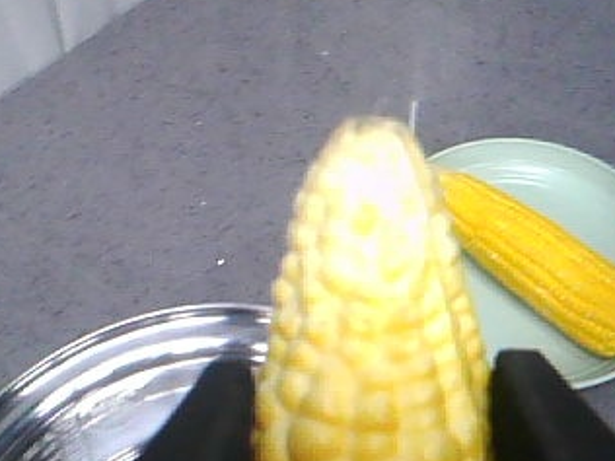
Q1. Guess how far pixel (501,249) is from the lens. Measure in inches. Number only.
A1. 23.1

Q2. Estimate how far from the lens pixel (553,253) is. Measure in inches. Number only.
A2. 22.5

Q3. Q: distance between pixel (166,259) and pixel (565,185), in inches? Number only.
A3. 10.7

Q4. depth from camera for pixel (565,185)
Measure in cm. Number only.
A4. 64.9

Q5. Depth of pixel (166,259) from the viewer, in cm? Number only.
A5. 63.4

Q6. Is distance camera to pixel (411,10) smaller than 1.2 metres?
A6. yes

